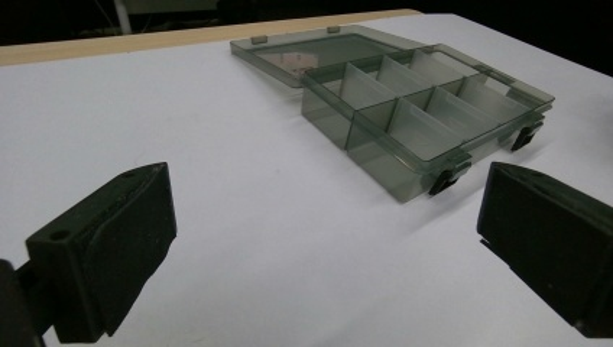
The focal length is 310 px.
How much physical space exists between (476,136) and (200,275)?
0.647 ft

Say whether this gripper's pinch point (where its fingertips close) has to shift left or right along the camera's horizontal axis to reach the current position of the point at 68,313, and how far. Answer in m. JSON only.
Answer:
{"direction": "left", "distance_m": 0.053}

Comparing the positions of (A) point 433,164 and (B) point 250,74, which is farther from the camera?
(B) point 250,74

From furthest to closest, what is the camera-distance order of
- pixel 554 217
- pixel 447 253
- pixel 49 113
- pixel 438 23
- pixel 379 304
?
pixel 438 23 > pixel 49 113 > pixel 447 253 > pixel 379 304 > pixel 554 217

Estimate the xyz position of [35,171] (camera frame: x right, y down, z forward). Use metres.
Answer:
(-0.174, -0.002, 0.200)

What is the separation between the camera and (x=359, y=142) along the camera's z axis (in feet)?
0.767

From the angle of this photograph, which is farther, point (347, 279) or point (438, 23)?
point (438, 23)

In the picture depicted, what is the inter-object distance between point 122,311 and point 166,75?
0.289 meters

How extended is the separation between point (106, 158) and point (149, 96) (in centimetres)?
8.4

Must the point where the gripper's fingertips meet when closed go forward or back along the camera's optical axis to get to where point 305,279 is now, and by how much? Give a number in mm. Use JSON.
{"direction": "forward", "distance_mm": 59}

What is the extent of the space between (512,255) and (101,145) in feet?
0.824

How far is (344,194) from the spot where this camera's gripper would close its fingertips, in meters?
0.112

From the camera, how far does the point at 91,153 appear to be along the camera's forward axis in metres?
0.217

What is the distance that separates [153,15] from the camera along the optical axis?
5.543 ft

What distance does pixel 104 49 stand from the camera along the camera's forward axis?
0.368 meters

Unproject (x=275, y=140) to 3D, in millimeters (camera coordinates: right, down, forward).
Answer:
(-25, -27, 255)

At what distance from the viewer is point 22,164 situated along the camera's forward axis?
20.2 centimetres

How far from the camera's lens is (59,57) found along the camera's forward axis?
34.2 centimetres

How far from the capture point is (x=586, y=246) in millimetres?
61

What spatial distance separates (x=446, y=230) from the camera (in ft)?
0.689

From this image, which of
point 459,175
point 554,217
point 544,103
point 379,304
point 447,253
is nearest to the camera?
point 554,217

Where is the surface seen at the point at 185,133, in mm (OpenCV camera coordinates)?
(-95, -32, 247)

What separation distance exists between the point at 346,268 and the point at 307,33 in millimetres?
342

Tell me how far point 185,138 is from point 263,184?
0.252ft

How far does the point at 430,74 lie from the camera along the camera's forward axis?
0.324m

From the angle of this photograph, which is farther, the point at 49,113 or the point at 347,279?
the point at 49,113

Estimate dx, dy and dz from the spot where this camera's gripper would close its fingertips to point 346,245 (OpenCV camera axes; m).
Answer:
(0.014, 0.041, 0.079)
